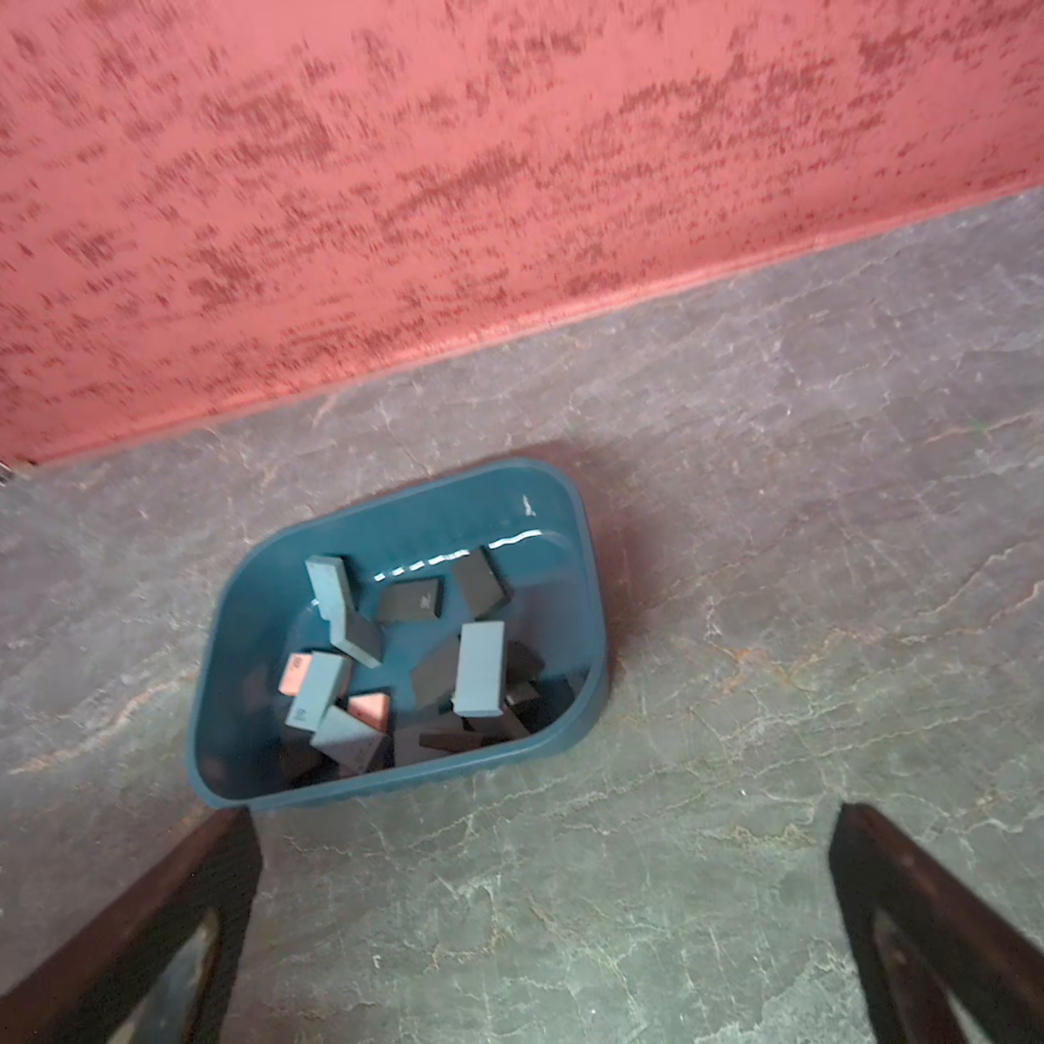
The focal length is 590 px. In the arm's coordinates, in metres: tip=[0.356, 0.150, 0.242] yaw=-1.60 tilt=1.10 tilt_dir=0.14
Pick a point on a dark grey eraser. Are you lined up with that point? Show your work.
Dark grey eraser: pixel (474, 574)
Where the gripper would land, going straight down: (701, 917)
Offset right in the picture ≈ -0.120 m
Offset up in the picture ≈ 0.182 m
Picture right, in the arm's axes = (cos(yaw), sin(yaw)) = (cos(-1.60), sin(-1.60)) = (-0.029, -1.000)
Picture up, in the arm's axes = (-sin(yaw), cos(yaw)) = (1.000, -0.029)
Move = offset right * picture right + offset up * picture up = -0.120 * (-0.029, -1.000) + 0.182 * (1.000, -0.029) = (0.185, 0.115) m
New position = tip + move = (0.356, 0.150) + (0.185, 0.115) = (0.541, 0.265) m
Length of the move = sqrt(0.185^2 + 0.115^2) = 0.218 m
Lined up (within 0.02 m)? 0.218 >= 0.02, so no
